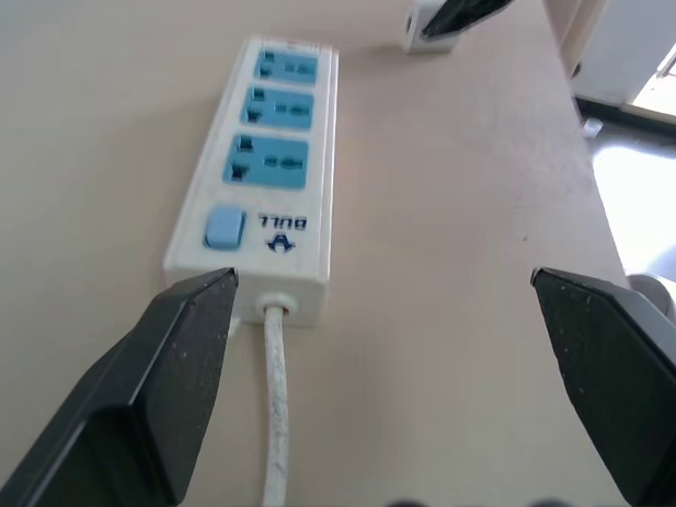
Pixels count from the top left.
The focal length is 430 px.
1. distance from camera to the spot at <274, 50>?
0.237 m
2. Is the spot at <448, 60> nearer the camera than the spot at <446, 256>, or is it the reverse?
the spot at <446, 256>
3. What's the distance between the spot at <274, 50> and the spot at <448, 453>?
0.216 m
4. Please compute the straight-line distance between the spot at <598, 361> and the spot at <448, 60>.
0.308 m
5. So how much further back is the spot at <560, 61> than the spot at <448, 453>, then?
0.201 m
6. how far away is the spot at <446, 256> from the spot at <560, 61>
0.255 m
7. Camera-to-spot at <598, 361> range?
0.078 m
